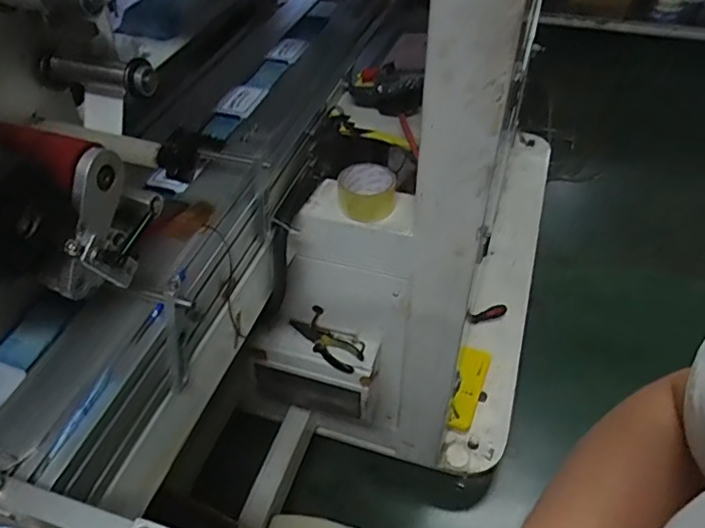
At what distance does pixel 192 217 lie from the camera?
0.708m

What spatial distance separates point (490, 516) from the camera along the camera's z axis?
4.344 feet

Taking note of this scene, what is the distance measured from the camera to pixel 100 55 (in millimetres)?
567

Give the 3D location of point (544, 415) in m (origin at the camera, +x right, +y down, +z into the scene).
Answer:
(0.505, 0.397, 1.481)

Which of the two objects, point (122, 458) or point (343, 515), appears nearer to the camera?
point (122, 458)

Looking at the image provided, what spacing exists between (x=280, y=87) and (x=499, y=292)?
0.946 meters

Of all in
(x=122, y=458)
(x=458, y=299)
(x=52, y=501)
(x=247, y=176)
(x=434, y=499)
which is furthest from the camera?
(x=434, y=499)

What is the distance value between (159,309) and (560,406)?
1229 mm

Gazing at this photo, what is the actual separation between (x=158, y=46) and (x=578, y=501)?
1.109 meters

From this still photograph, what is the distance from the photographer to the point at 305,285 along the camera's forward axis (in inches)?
38.63

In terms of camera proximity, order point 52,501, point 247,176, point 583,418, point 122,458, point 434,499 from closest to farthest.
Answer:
point 52,501, point 122,458, point 247,176, point 434,499, point 583,418

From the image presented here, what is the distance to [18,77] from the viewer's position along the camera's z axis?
0.590m

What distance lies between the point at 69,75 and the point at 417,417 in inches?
35.45

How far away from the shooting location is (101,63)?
0.571 meters

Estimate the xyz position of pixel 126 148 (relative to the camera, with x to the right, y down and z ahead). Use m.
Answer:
(-0.234, -0.120, 0.584)

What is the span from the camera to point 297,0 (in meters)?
1.160

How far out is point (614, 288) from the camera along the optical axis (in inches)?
65.55

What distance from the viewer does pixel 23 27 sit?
56.0cm

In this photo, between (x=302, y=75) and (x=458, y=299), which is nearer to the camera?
(x=458, y=299)

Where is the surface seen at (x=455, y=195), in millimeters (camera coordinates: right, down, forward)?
(137, -92, 753)

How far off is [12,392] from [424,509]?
3.485 feet

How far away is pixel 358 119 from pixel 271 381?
519 millimetres

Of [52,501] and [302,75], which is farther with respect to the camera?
[302,75]
